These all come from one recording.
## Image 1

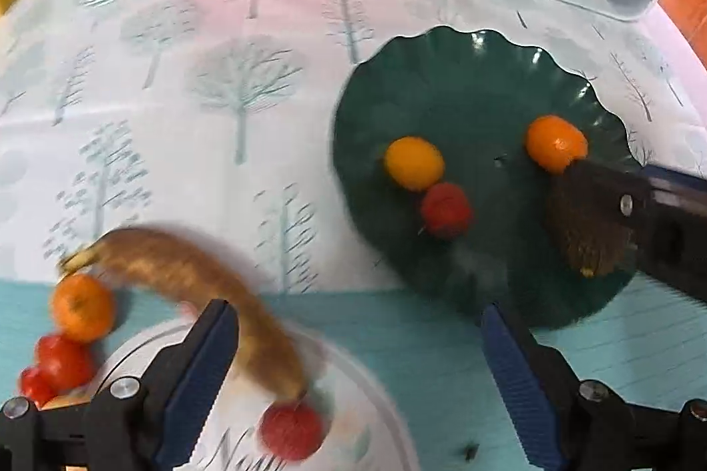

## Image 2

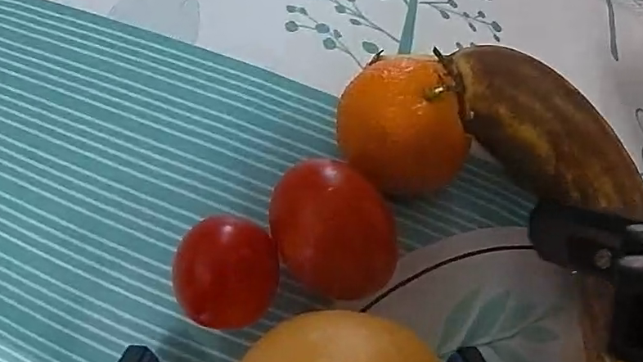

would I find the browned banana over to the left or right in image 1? left
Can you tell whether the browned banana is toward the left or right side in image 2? right
